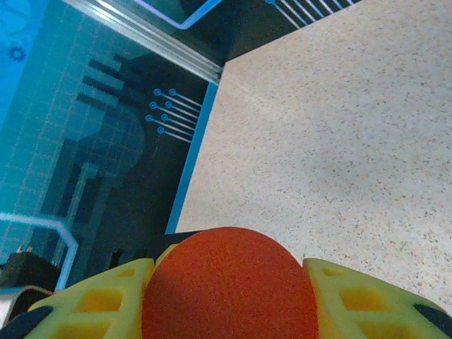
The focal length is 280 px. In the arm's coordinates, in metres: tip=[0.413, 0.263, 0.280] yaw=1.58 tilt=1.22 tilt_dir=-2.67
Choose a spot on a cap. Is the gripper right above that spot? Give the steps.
Cap: at (229, 282)
Going straight down, the gripper lands at: (231, 275)
Offset right in the picture ≈ 0.013 m
Offset up in the picture ≈ -0.005 m
Picture right, in the arm's axes = (cos(yaw), sin(yaw)) = (cos(1.58), sin(1.58)) = (-0.009, 1.000)
Picture up, in the arm's axes = (-sin(yaw), cos(yaw)) = (-1.000, -0.009)
Move = offset right × picture right + offset up × picture up = 0.013 × (-0.009, 1.000) + (-0.005) × (-1.000, -0.009) = (0.005, 0.013) m
Target = tip + move = (0.413, 0.263) + (0.005, 0.013) = (0.418, 0.276) m
Distance to move = √(0.005² + 0.013²) = 0.014 m
Lined up (within 0.02 m)? 0.014 < 0.02, so yes
